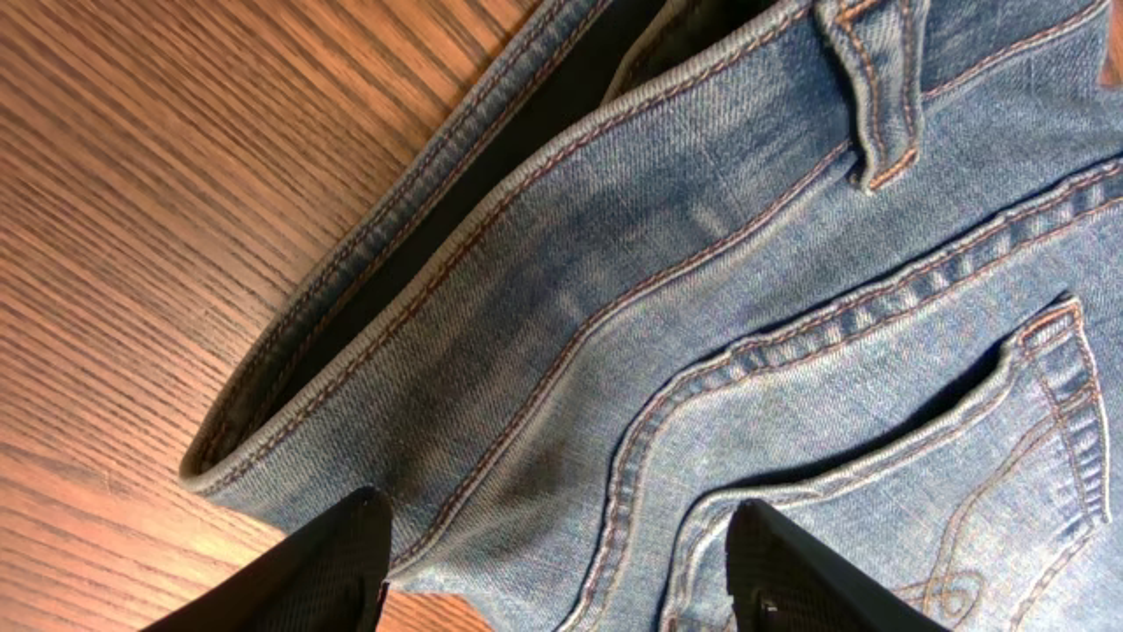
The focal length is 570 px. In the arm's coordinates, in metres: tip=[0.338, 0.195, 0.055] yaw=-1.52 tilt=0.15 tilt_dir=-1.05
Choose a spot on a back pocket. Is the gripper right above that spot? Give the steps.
Back pocket: at (960, 511)
Where the gripper would land: (542, 434)
Error right in the picture ≈ 0.121 m
Error up in the picture ≈ -0.044 m
Picture right, in the arm's axes = (cos(yaw), sin(yaw)) = (cos(-1.52), sin(-1.52)) = (0.051, -0.999)
Picture up, in the arm's axes = (-sin(yaw), cos(yaw)) = (0.999, 0.051)
Move = error right × picture right + error up × picture up = 0.121 × (0.051, -0.999) + (-0.044) × (0.999, 0.051) = (-0.038, -0.123) m
Target = tip + move = (0.338, 0.195) + (-0.038, -0.123) = (0.300, 0.072) m
Distance to move = √((-0.038)² + (-0.123)²) = 0.129 m
Lined up (within 0.02 m)? 0.129 ≥ 0.02, so no
